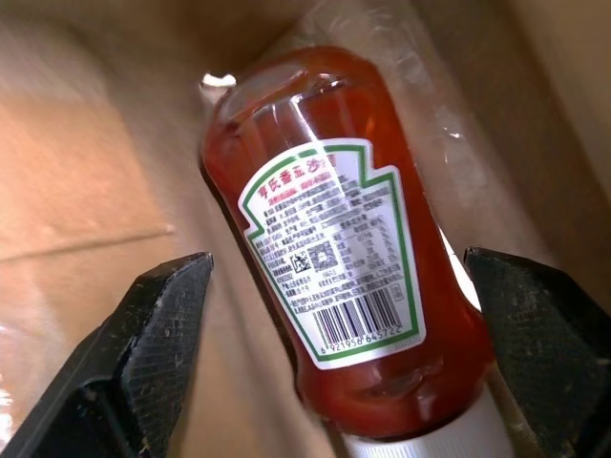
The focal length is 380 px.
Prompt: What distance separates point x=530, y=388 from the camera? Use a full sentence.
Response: The distance from the camera to point x=530, y=388 is 75 mm.

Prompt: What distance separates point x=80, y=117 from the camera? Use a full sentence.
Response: The distance from the camera to point x=80, y=117 is 108 mm.

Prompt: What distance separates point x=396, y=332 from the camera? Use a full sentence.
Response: The distance from the camera to point x=396, y=332 is 98 mm.

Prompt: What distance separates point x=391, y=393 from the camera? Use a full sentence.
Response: The distance from the camera to point x=391, y=393 is 98 mm.

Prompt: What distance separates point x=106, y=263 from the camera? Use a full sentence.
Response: The distance from the camera to point x=106, y=263 is 99 mm.

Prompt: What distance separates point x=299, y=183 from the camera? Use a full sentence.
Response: The distance from the camera to point x=299, y=183 is 99 mm.

